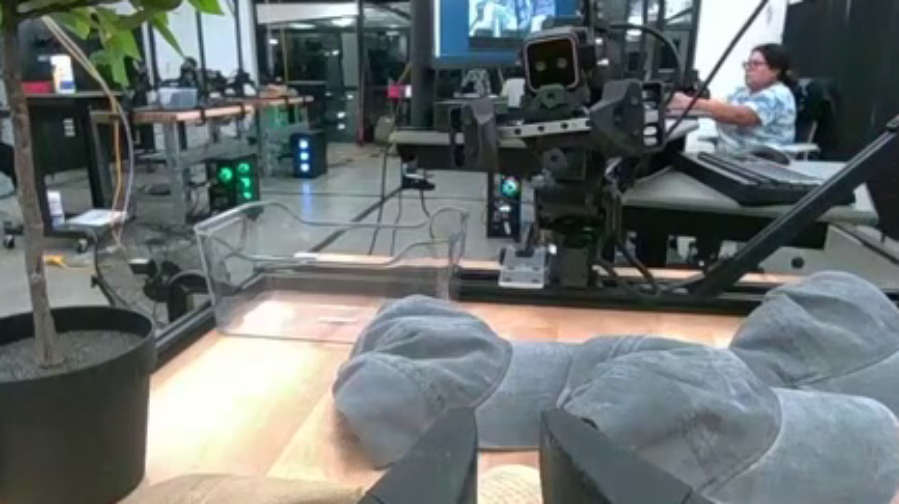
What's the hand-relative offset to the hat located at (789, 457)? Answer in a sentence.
To touch the hat located at (789, 457), the robot must shift its gripper 0.195 m to the right, 0.157 m down and 0.242 m forward.

